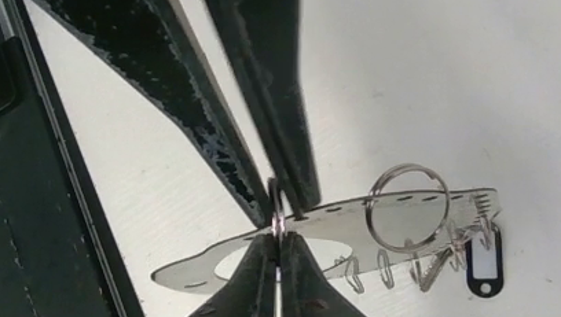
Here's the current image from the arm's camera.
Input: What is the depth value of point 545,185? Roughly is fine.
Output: 37 cm
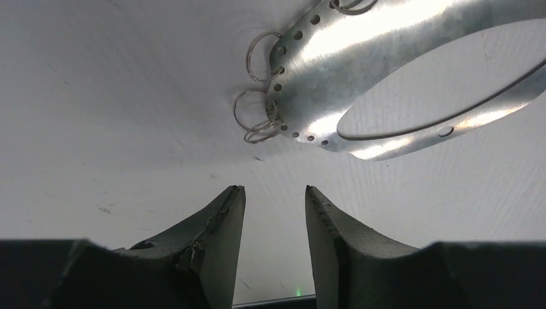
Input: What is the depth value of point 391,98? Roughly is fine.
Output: 15 cm
